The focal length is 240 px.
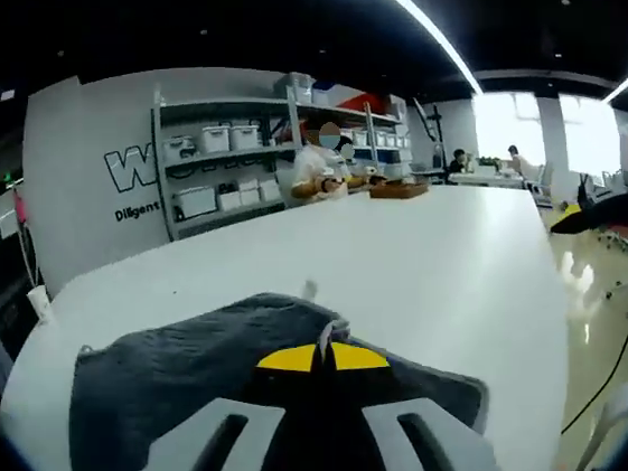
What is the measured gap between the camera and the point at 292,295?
1.198 ft

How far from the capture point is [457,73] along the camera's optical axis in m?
3.485

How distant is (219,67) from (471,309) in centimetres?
347.6

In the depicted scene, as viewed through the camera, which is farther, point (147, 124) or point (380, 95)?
point (380, 95)

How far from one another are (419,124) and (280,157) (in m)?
4.275

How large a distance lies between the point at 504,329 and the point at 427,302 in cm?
11.7

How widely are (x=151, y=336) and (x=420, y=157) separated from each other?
6.440 meters

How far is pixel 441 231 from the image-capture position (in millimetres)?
577

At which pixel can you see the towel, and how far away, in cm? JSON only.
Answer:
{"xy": [169, 370], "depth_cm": 18.8}

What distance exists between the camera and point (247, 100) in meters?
2.147

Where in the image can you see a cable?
(618, 360)

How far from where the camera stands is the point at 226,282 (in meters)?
0.447

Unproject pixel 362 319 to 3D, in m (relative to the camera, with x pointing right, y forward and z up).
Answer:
(0.060, 0.282, -0.105)

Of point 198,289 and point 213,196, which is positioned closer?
point 198,289

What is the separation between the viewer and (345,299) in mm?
337

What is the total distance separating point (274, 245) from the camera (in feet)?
2.141

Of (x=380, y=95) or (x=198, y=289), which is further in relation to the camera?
(x=380, y=95)

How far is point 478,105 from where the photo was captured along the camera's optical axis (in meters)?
4.169

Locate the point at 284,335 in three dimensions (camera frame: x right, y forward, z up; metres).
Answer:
(-0.034, 0.259, -0.116)
